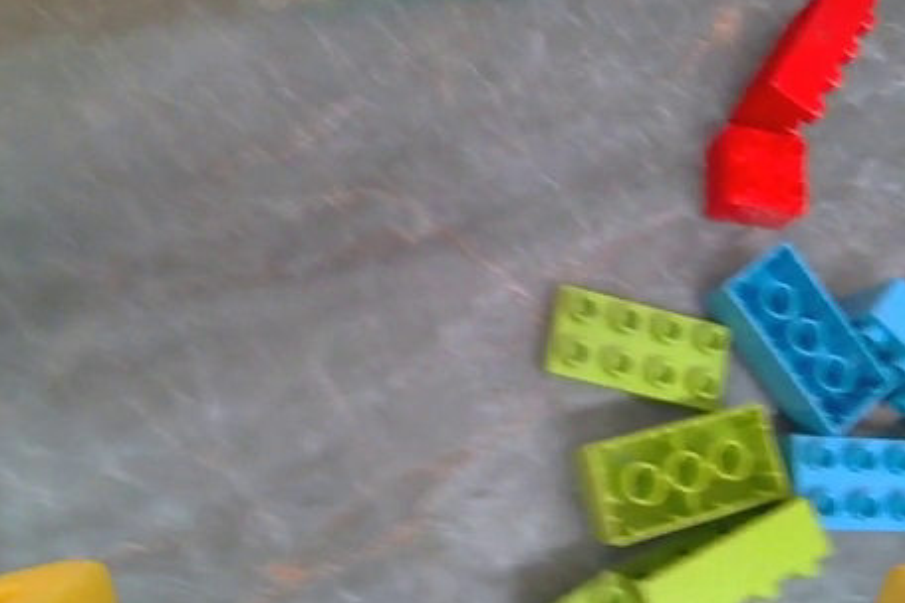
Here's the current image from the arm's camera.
### Counting items across the picture from one side, which side, right or left, should you count from for the small blue lego @ (794,338) to be counted before the lime green studded plastic brick @ (632,348)?
right

### Pushing it toward the image centre, which direction does the small blue lego @ (794,338) go: left or right?
left

